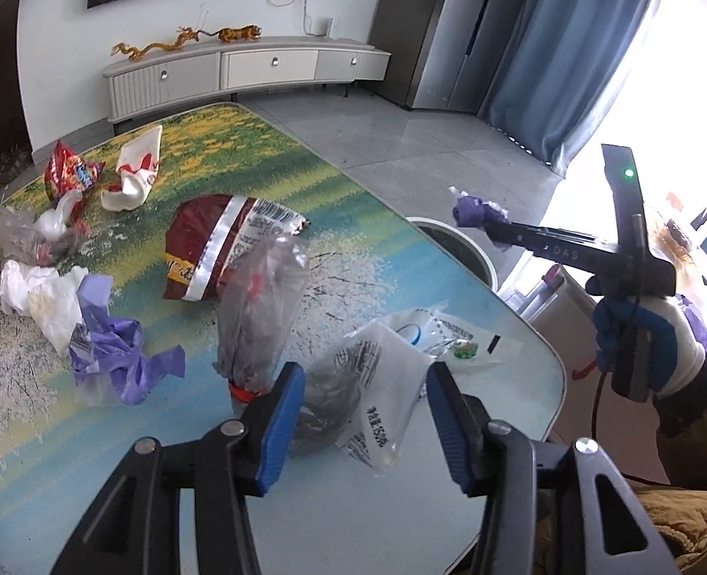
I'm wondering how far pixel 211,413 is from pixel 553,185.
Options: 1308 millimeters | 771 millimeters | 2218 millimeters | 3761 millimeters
2218 millimeters
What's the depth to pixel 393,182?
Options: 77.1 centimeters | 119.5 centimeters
119.5 centimeters
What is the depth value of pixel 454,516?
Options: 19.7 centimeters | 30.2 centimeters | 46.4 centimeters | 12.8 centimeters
12.8 centimeters
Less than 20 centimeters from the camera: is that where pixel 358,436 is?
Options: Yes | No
Yes
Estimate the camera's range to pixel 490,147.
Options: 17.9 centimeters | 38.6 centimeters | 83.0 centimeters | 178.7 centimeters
178.7 centimeters
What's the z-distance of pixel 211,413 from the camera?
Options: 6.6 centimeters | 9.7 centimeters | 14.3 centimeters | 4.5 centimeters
14.3 centimeters
